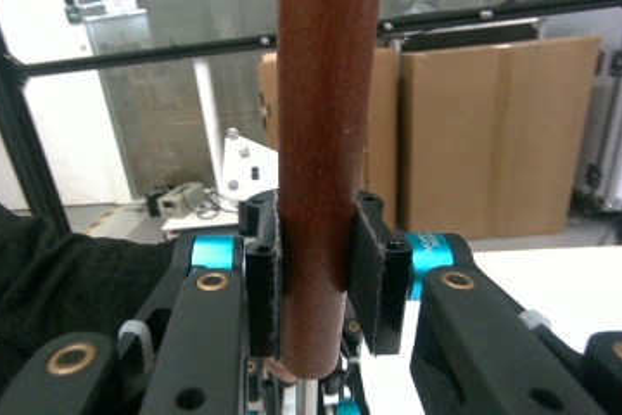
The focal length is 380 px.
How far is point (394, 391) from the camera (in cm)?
36.4
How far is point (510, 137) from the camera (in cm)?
169.6
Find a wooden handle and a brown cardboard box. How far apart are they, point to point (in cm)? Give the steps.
Wooden handle: at (327, 28), depth ≈ 7.1 cm
Brown cardboard box: at (495, 99), depth ≈ 164.2 cm
Gap across the image ≈ 106.2 cm
Depth gap = 164.2 − 7.1 = 157.1 cm
Straight-line distance = √(gap across the image² + depth gap²) = √(106.2² + 157.1²) = 189.6 cm
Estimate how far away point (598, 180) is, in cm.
186.4
